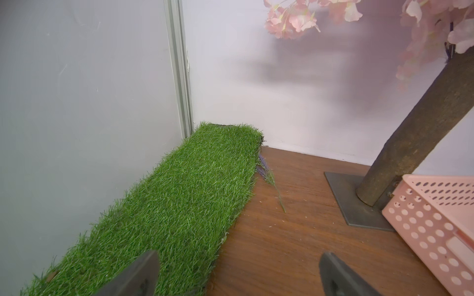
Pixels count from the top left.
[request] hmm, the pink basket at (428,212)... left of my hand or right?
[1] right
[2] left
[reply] [1] right
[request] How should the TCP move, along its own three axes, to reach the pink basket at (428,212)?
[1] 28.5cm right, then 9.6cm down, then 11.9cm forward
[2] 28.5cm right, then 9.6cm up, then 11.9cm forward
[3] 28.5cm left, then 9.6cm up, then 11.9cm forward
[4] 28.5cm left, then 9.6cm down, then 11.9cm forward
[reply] [1] 28.5cm right, then 9.6cm down, then 11.9cm forward
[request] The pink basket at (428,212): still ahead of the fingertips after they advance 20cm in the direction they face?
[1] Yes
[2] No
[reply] [2] No
